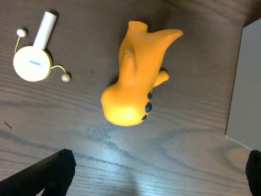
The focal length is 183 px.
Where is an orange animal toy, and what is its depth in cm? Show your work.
Location: (134, 78)
Edge pixels: (121, 126), (155, 32)
Span in pixels = sqrt((155 - 121)**2 + (126 - 32)**2) = 100 px
Physical span ~ 13.0 cm
Distance = focal length * physical span / span in pixels = 183 * 13.0 / 100 = 23.8 cm
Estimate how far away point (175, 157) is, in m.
0.30
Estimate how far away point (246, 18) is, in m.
0.31
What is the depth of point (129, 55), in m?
0.21
